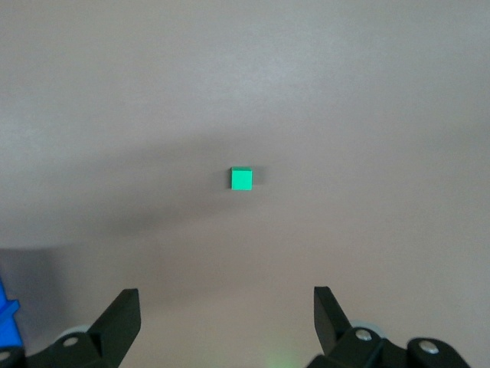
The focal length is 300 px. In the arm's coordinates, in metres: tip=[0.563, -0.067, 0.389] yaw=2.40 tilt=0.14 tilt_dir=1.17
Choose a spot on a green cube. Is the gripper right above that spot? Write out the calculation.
Green cube: at (240, 178)
Where the gripper would land: (228, 165)
Offset right in the picture ≈ 0.021 m
Offset up in the picture ≈ -0.019 m
Picture right, in the arm's axes = (cos(yaw), sin(yaw)) = (cos(2.40), sin(2.40)) = (-0.737, 0.675)
Picture up, in the arm's axes = (-sin(yaw), cos(yaw)) = (-0.675, -0.737)
Move = offset right · picture right + offset up · picture up = 0.021 · (-0.737, 0.675) + (-0.019) · (-0.675, -0.737) = (-0.003, 0.028) m
Goal = tip + move = (0.563, -0.067) + (-0.003, 0.028) = (0.560, -0.039) m
Distance to move = √((-0.003)² + 0.028²) = 0.028 m
Lined up (within 0.02 m)? 0.028 ≥ 0.02, so no
